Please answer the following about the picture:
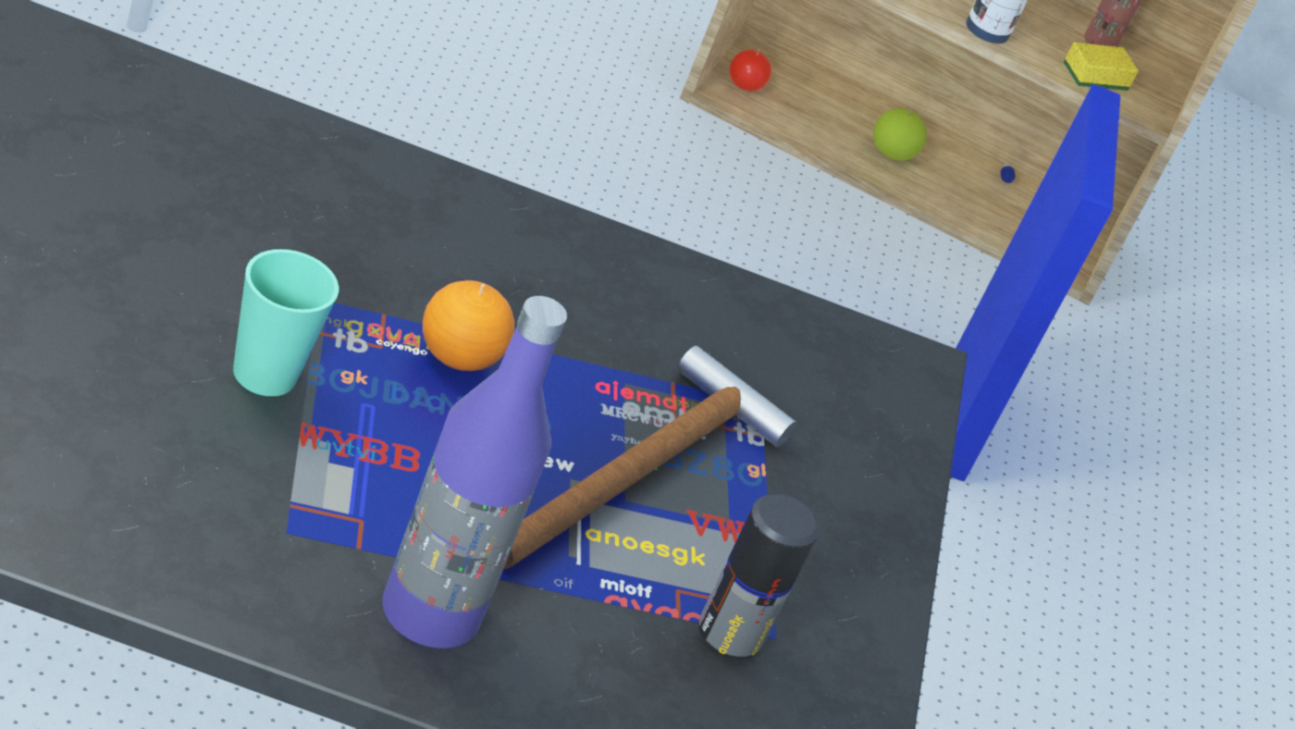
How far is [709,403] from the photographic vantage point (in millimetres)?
2172

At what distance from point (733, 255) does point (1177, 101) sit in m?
0.687

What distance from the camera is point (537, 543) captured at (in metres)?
1.996

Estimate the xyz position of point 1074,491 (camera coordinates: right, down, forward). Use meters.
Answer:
(0.578, 0.172, 3.516)

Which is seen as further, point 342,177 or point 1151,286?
point 1151,286

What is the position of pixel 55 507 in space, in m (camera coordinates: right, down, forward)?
(-0.431, 0.104, 1.892)

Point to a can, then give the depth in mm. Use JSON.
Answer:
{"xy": [758, 575], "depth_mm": 1934}

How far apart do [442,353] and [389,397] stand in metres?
0.057

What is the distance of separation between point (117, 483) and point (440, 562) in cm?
26.4

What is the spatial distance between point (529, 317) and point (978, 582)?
168.4 centimetres

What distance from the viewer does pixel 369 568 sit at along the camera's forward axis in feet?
6.381

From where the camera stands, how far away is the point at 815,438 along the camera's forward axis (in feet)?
7.292

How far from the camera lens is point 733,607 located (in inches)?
77.13

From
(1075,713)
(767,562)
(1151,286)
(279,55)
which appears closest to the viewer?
(767,562)

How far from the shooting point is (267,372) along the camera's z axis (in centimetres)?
202.9

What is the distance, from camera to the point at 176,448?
1975mm

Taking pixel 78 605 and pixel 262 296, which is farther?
pixel 262 296

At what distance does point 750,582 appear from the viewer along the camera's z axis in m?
1.940

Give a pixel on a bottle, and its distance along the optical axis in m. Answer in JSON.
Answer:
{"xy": [476, 491], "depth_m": 1.805}
